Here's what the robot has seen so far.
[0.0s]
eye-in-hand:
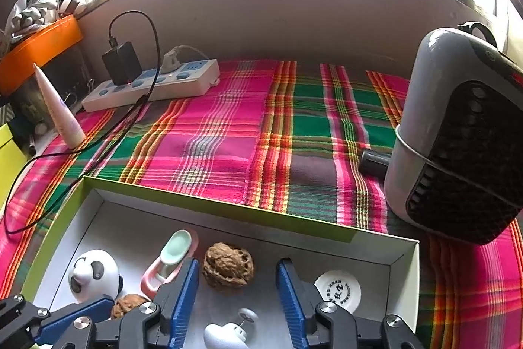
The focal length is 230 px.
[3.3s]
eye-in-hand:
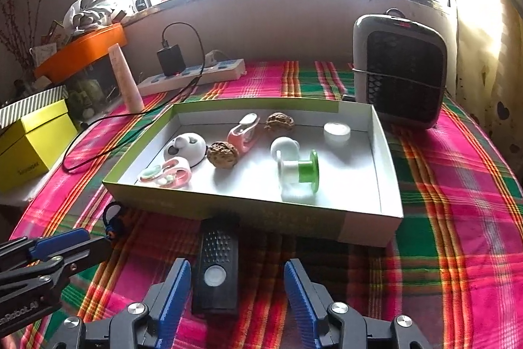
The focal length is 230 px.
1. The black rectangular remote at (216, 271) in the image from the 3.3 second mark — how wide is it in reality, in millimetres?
about 25 millimetres
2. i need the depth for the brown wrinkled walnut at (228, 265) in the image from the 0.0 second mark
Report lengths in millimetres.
about 111 millimetres
